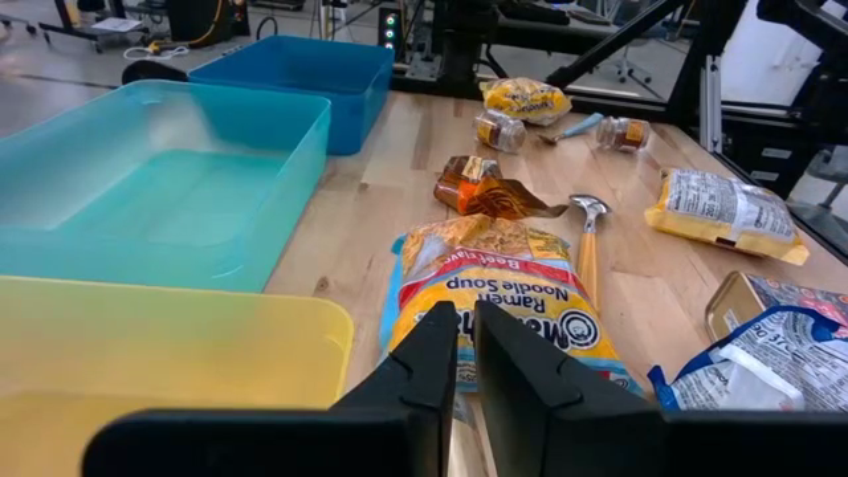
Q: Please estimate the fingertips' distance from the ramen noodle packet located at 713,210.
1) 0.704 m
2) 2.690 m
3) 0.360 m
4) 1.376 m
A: 3
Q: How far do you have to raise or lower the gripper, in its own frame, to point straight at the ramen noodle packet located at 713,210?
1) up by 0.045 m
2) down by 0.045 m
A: 2
